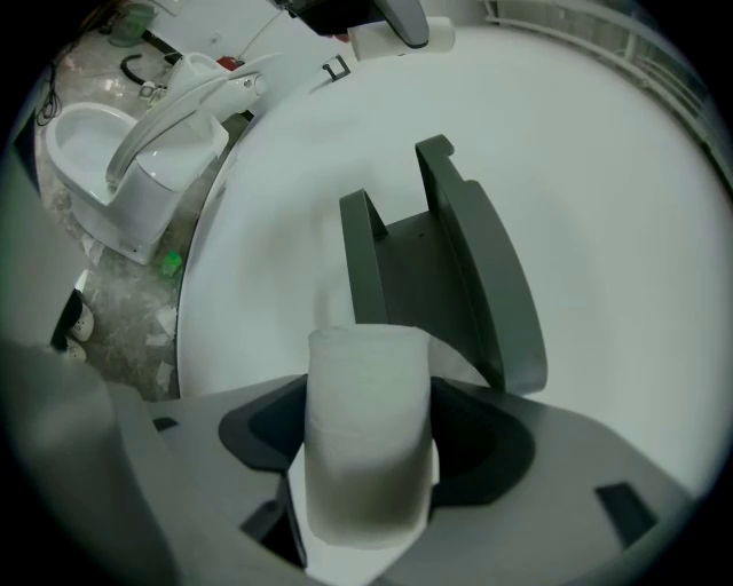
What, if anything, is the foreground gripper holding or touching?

The gripper is holding a white roll that resembles toilet paper.

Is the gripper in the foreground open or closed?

The gripper is partly closed, with its fingers on either side of an object.

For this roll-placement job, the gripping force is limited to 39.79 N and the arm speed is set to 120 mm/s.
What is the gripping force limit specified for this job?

The gripping force limit is 39.79 N.

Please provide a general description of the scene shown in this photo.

A wide-angle view looks down on a white, curved-edged surface on which a dark grey bracket with two raised sides rests. A gripper with dark fingers is in the foreground, and part of another dark device is visible at the top beside a white cylindrical object. To the left, a white toilet stands on a grey floor littered with scraps.

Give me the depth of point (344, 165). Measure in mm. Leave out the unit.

261

